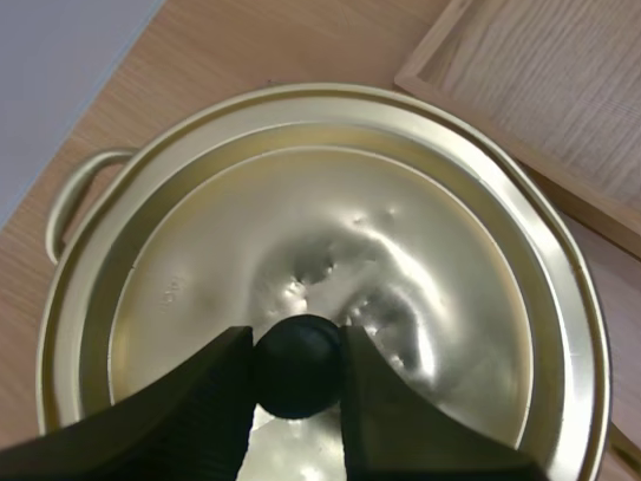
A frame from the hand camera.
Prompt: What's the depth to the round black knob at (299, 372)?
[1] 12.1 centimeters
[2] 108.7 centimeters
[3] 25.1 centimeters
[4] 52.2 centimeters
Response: [1]

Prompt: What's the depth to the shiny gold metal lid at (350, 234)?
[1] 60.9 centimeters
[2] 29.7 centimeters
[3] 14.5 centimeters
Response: [3]

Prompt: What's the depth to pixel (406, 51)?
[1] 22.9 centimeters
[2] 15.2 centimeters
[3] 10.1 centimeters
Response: [1]

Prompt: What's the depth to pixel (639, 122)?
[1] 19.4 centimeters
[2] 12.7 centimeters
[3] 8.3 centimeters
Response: [1]

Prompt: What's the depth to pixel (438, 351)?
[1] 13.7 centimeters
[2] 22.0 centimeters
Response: [1]

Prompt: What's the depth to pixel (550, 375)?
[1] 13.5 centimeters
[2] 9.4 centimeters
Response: [1]

